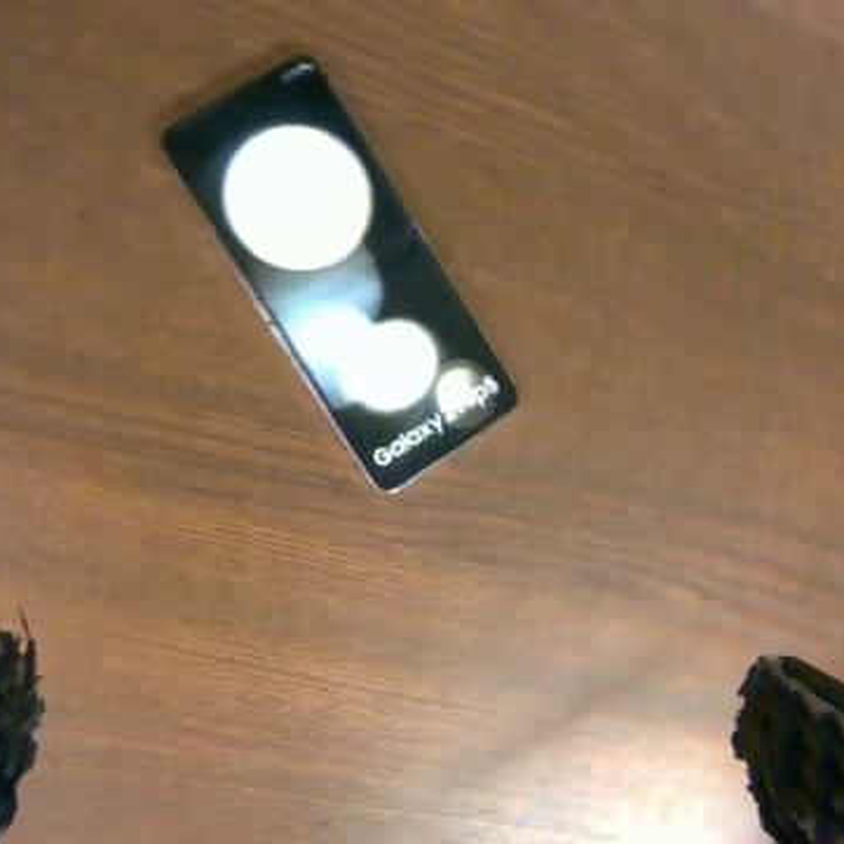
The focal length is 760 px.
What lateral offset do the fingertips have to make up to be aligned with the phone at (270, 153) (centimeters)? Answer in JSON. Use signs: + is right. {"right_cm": -5.2}
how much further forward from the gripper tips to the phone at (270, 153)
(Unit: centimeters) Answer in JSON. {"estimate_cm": 24.3}
